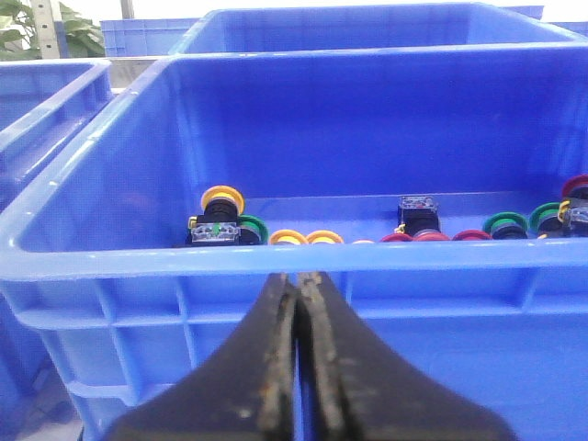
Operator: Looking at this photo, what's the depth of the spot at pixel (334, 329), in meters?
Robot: ~0.084 meters.
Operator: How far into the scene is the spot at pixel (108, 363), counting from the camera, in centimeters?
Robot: ~19.7 centimeters.
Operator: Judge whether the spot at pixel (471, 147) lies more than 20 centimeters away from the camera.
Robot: Yes.
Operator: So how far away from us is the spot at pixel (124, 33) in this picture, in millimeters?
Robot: ~1090 millimeters.
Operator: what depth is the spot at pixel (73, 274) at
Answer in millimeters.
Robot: ~163 millimeters.
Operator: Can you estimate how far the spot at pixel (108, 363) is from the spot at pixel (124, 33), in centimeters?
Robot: ~106.2 centimeters.
